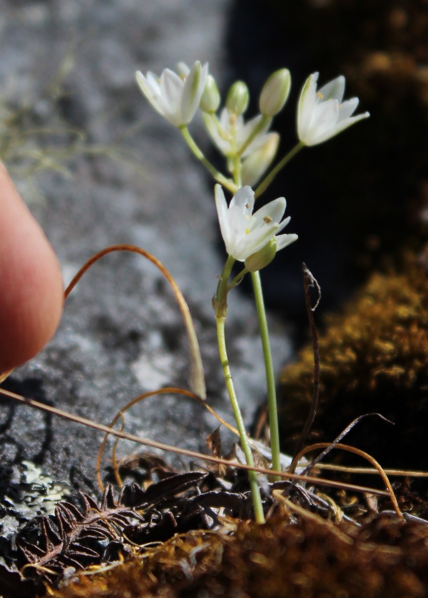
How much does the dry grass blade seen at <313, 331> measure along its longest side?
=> approx. 2.9 cm
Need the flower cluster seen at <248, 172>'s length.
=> approx. 6.7 cm
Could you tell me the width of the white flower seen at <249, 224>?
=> approx. 1.2 cm
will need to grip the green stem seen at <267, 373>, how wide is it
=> approx. 0.1 cm
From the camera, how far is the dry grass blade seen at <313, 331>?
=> approx. 9.7 cm
